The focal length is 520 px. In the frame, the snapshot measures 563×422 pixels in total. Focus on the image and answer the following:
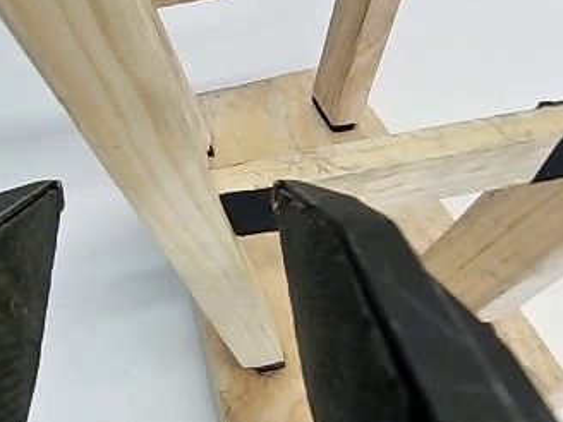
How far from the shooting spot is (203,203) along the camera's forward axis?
0.129 metres

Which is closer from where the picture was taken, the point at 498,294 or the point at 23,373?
the point at 23,373

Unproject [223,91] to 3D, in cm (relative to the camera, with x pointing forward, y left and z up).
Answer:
(35.6, 3.9, 8.3)

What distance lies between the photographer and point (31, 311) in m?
0.080

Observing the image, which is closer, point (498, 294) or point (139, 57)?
point (139, 57)

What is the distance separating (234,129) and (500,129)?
20.1 centimetres

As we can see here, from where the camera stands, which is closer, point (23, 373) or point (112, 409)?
point (23, 373)

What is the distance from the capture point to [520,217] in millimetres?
199

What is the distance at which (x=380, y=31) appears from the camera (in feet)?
0.898

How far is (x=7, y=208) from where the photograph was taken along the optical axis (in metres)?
0.074

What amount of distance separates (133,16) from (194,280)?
0.292 ft

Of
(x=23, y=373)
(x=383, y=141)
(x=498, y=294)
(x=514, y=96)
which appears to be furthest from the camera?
(x=514, y=96)

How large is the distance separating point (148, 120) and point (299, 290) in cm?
4.3

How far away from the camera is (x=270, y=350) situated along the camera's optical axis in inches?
8.70

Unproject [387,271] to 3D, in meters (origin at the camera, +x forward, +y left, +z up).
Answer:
(0.069, -0.012, -0.007)

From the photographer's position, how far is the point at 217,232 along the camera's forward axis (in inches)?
5.49

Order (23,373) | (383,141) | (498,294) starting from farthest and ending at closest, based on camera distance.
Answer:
(498,294)
(383,141)
(23,373)

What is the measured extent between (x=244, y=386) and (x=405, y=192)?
12.9 centimetres

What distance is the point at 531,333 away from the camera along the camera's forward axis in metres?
0.264

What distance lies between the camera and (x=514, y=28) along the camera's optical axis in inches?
17.32

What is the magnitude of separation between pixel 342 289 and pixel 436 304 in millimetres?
11

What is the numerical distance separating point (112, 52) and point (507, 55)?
39.3 centimetres

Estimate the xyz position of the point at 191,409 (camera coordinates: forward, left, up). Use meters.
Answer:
(0.251, 0.043, -0.093)
